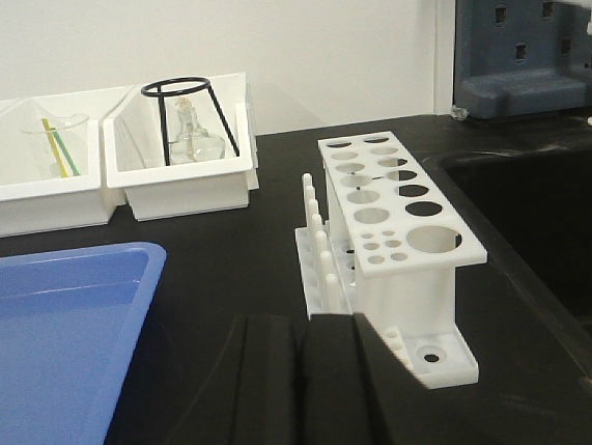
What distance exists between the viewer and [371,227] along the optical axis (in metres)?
0.318

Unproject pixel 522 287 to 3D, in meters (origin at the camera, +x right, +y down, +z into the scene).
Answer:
(0.177, 0.051, 0.403)

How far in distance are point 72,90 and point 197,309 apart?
20.52 inches

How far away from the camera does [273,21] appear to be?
75.8cm

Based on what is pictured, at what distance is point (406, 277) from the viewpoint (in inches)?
12.98

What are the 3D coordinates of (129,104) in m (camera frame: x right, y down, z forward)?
(-0.205, -0.145, 0.633)

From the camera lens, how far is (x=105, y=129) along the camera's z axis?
0.557m

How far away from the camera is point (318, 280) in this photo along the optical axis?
41.6 centimetres

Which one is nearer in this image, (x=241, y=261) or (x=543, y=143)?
(x=241, y=261)

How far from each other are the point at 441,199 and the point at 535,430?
14.6 centimetres

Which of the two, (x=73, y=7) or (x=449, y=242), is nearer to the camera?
(x=449, y=242)

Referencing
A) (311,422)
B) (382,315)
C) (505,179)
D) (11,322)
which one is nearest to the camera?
(311,422)

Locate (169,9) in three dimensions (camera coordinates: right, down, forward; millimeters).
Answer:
(-182, -307, 742)

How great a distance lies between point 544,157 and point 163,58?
55.3 cm

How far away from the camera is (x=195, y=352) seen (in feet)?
1.237

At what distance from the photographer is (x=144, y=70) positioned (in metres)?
0.778

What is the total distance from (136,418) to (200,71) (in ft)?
1.899

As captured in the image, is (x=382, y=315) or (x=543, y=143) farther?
(x=543, y=143)

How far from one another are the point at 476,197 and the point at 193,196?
359 millimetres

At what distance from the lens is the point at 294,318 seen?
15.79 inches

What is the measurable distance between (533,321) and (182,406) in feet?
0.818

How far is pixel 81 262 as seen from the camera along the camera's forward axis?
46.5 cm

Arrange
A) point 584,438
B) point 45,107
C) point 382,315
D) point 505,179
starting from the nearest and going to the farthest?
point 584,438
point 382,315
point 505,179
point 45,107
